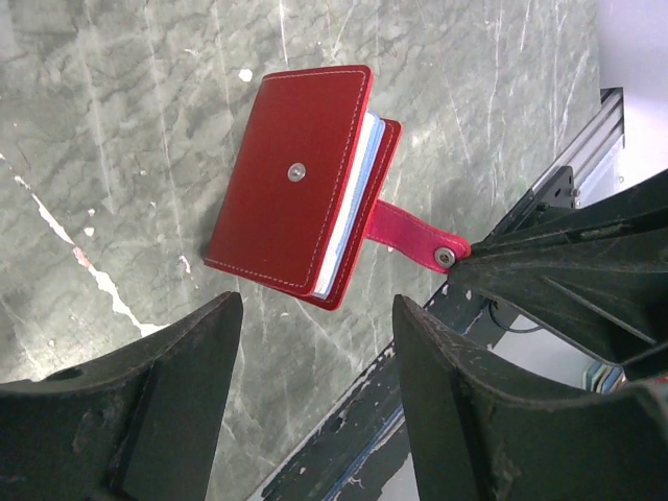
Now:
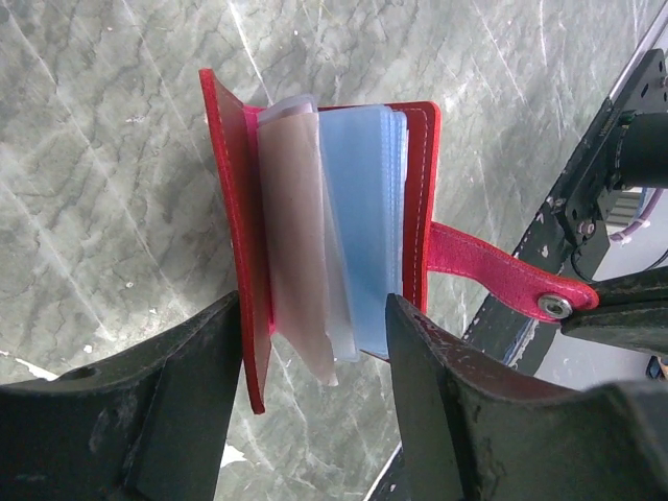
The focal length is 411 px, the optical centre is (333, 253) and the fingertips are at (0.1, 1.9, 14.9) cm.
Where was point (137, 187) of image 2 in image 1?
[175, 100]
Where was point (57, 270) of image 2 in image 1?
[93, 137]
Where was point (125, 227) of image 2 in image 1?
[156, 126]
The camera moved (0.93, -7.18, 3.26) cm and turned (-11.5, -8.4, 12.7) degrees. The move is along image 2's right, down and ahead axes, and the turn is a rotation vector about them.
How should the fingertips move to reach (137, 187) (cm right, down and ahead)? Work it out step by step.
Match in image 1: (175, 100)
Lens distortion: small
Corrected for the turn = (175, 100) rotated by (11.5, 8.4, -12.7) degrees = (190, 44)
Parallax in y = 44 - 187 = -143 px
Pixels from centre = 44 - 253 = -209 px
Depth = (focal length × move down - pixels from centre × move ahead) / parallax = (411 × (-7.18) - (-209) × 3.26) / (-143) = (-2950.98 - (-681.34)) / (-143) = -2269.64 / (-143) = 15.9 cm
Right of the camera = (x - centre x) × depth / focal length = (137 - 333) × 15.9 / 411 = -7.6 cm
Down from the camera = (y - centre y) × depth / focal length = (187 - 253) × 15.9 / 411 = -2.6 cm
From the fingertips = (right, down, depth) - fingertips = (-7.6, -2.6, 15.9) - (0.1, 1.9, 14.9) = (-7.7, -4.5, 1.0) cm
Between the fingers? no
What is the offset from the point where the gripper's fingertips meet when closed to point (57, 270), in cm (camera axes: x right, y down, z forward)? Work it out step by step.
Match in image 1: (93, 137)
Lens distortion: small
Corrected for the turn = (93, 137) rotated by (11.5, 8.4, -12.7) degrees = (128, 106)
Parallax in y = 106 - 270 = -164 px
Pixels from centre = 106 - 253 = -147 px
Depth = (focal length × move down - pixels from centre × move ahead) / parallax = (411 × (-7.18) - (-147) × 3.26) / (-164) = (-2950.98 - (-479.22)) / (-164) = -2471.76 / (-164) = 15.1 cm
Right of the camera ≈ -10.3 cm
Down from the camera ≈ 0.7 cm
From the fingertips = (right, down, depth) - fingertips = (-10.3, 0.7, 15.1) - (0.1, 1.9, 14.9) = (-10.4, -1.2, 0.2) cm
Between the fingers? no
